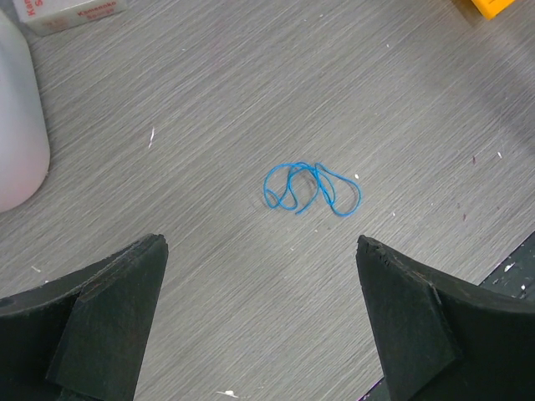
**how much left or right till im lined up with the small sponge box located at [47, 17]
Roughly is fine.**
234 mm to the left

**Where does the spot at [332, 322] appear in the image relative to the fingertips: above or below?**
below

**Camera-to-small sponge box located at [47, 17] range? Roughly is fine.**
about 352 mm

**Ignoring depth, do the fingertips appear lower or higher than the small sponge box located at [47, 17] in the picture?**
lower

